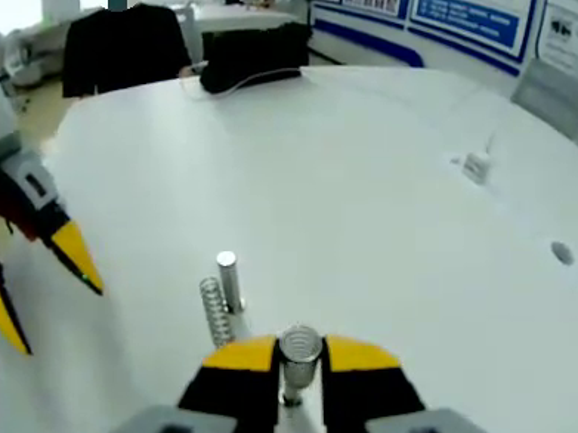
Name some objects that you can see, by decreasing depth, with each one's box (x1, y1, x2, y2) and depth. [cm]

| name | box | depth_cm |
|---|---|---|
| gray chair | [173, 3, 204, 69] | 120.7 |
| black bag | [200, 24, 310, 93] | 54.3 |
| metal spring | [200, 276, 235, 349] | 19.6 |

